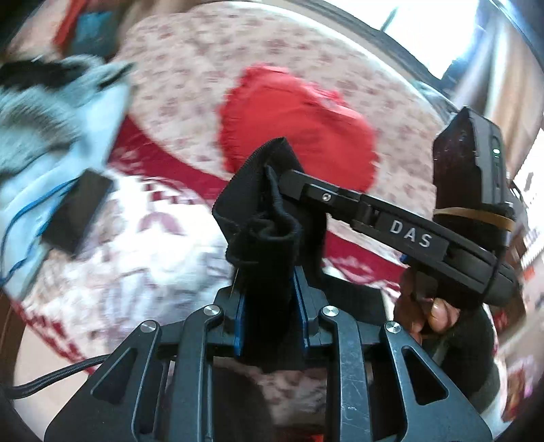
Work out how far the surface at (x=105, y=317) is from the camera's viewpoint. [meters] Maybe 0.165 m.
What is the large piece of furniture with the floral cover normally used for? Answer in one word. Sleeping
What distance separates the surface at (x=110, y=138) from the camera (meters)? 0.293 m from the camera.
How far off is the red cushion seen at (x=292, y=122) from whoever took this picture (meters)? 0.423 m.
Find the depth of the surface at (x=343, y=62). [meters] Roughly 0.480 m.
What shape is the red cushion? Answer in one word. Heart
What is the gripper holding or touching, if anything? A piece of black fabric
